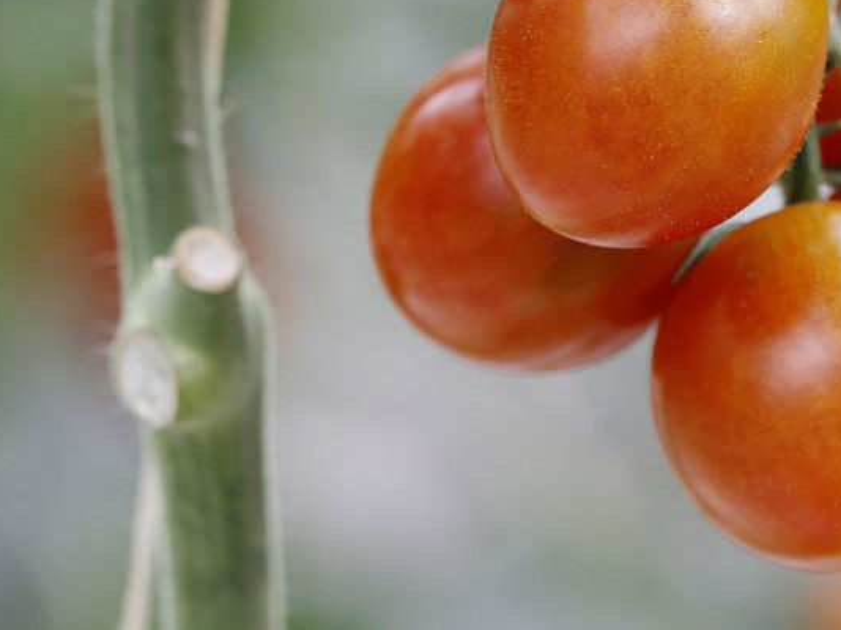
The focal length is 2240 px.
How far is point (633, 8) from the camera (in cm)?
18.2
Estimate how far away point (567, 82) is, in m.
0.183
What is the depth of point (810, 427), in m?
0.199
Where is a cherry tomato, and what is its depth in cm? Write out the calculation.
Position in the image: (819, 385)
Edges: (813, 202), (822, 567)
Apparent size = sqrt((822 - 813)^2 + (567 - 202)^2) = 365 px
True size: about 3.3 cm
Depth = focal length * true size / apparent size = 2240 * 3.3 / 365 = 20.3 cm
